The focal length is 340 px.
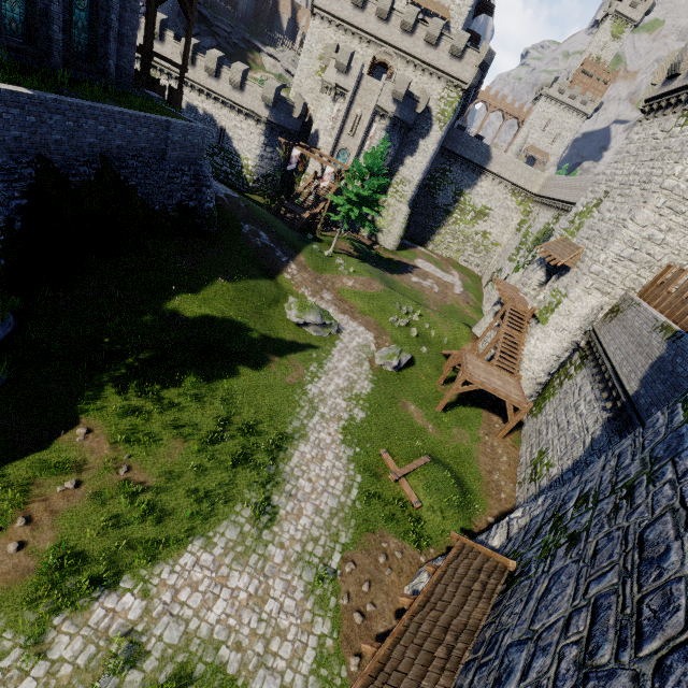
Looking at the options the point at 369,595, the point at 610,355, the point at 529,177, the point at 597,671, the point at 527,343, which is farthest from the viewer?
the point at 529,177

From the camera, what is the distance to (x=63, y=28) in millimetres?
15820

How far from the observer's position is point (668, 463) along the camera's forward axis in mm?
5305

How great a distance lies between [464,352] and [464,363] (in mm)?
1646

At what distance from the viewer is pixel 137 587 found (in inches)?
354

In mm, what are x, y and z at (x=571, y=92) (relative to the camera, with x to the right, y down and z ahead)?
(45068, -49756, 68188)

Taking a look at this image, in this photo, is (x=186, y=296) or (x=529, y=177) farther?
(x=529, y=177)

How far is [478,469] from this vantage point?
720 inches

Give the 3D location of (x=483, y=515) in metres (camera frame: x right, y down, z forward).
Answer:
(6.38, 7.85, 15.76)

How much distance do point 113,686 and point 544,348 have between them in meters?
24.0

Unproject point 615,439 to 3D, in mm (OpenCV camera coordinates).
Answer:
(10147, 3556, 12859)

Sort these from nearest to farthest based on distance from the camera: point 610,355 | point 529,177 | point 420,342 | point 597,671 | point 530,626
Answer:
point 597,671 → point 530,626 → point 610,355 → point 420,342 → point 529,177

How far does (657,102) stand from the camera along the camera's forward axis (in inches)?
864

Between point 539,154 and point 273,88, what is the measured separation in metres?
63.8

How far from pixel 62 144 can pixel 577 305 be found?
2708cm

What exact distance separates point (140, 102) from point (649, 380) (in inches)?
1071

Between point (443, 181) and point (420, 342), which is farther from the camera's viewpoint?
point (443, 181)

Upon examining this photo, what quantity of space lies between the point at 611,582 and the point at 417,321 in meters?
26.5

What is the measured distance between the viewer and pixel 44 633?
765 cm

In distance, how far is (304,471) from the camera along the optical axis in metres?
13.9

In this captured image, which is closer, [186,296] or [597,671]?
[597,671]

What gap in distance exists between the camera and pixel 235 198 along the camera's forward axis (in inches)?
1176

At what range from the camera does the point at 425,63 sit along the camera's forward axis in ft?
127
